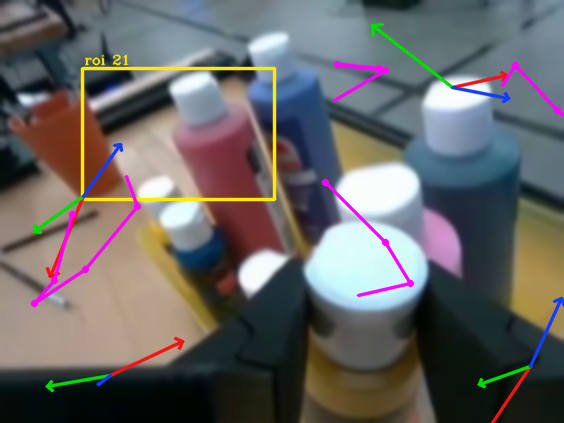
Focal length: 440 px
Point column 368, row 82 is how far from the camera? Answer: approx. 2.48 meters
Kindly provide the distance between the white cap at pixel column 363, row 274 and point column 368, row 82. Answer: approx. 2.56 meters
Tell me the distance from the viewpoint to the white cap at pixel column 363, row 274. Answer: approx. 0.09 meters
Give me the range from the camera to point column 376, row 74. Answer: approx. 2.55 meters
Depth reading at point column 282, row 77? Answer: approx. 0.28 meters
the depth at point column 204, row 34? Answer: approx. 4.11 meters
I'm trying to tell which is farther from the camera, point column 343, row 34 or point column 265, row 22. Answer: point column 265, row 22
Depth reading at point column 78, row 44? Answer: approx. 4.49 meters
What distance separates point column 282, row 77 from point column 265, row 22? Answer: approx. 4.02 meters
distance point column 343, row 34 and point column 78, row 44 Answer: approx. 2.80 meters
